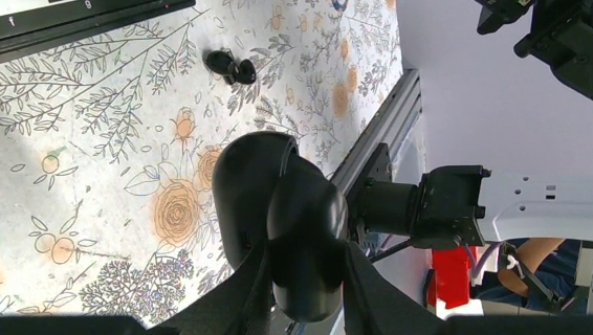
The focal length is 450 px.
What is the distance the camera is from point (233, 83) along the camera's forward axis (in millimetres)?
327

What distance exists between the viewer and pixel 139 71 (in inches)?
10.07

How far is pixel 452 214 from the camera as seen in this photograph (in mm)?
457

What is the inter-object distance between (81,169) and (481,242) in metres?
0.387

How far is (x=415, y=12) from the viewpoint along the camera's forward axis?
0.704m

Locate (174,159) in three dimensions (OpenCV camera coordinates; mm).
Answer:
(-75, -5, 282)

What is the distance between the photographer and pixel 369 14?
55.3cm

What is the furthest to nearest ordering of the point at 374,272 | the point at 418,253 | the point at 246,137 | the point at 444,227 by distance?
the point at 418,253
the point at 444,227
the point at 246,137
the point at 374,272

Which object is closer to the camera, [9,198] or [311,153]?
[9,198]

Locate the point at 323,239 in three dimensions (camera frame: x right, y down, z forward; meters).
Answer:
(0.008, 0.020, 0.124)

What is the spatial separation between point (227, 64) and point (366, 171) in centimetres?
28.9

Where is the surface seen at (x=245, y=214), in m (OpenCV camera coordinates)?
(-0.015, 0.014, 0.136)

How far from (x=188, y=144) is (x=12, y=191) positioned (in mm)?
110

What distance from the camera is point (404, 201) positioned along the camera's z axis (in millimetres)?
507

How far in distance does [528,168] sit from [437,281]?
31.9cm

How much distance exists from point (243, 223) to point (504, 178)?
386 mm

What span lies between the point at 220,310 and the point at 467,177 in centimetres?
43.0

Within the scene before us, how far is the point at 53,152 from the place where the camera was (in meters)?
0.214

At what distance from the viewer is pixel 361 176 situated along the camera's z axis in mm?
538

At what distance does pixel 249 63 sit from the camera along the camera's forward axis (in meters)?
0.327

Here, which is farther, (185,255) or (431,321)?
(185,255)

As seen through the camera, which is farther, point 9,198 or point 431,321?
point 9,198

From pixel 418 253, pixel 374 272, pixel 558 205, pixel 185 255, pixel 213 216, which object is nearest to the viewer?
pixel 374 272
